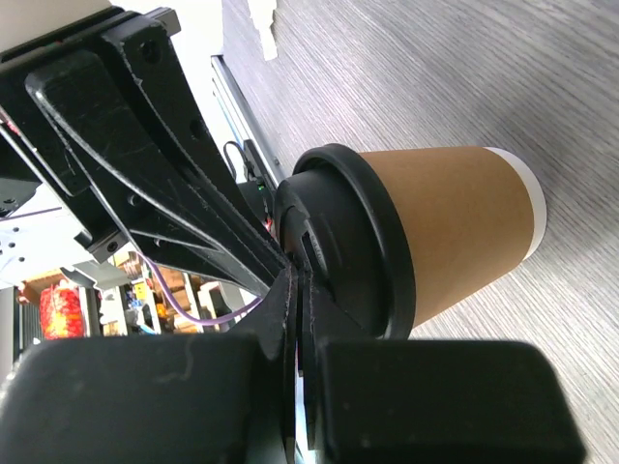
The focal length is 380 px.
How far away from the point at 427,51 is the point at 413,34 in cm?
1.5

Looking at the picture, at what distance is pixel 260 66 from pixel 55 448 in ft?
1.573

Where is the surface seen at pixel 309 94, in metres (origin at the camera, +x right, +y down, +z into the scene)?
(-0.001, -0.127, 0.349)

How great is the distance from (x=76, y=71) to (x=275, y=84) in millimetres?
324

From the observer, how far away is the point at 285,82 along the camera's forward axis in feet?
1.296

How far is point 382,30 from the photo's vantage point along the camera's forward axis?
233 millimetres

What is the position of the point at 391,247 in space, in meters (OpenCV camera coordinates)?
(0.026, 0.005, 0.121)

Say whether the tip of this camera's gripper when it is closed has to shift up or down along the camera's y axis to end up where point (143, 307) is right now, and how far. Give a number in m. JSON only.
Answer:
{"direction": "down", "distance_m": 0.770}

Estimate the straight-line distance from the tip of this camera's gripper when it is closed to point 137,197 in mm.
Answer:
84

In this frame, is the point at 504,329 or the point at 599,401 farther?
the point at 504,329

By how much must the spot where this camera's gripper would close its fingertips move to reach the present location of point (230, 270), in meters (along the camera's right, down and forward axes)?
(-0.035, 0.000, 0.027)

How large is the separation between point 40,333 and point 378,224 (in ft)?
14.821

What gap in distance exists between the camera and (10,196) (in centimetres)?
23.4

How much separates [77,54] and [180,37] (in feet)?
1.928

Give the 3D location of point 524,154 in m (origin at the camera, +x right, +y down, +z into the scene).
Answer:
(0.095, -0.034, 0.167)

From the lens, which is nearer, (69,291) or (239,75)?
(239,75)

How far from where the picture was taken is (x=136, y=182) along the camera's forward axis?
14.0 centimetres

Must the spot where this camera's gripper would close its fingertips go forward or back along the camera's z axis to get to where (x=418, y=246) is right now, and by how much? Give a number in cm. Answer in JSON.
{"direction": "back", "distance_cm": 2.3}

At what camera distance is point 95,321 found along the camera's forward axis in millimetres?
3726

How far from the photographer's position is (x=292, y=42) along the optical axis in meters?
0.355

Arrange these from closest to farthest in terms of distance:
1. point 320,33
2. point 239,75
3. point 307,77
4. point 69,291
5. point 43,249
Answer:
1. point 320,33
2. point 307,77
3. point 43,249
4. point 239,75
5. point 69,291

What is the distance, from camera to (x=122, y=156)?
0.137 m

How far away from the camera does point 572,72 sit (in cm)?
14.0

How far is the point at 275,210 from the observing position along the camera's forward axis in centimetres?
17.0

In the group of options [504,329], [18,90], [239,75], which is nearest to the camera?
[18,90]

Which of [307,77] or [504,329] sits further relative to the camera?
[307,77]

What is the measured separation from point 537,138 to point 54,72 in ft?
0.599
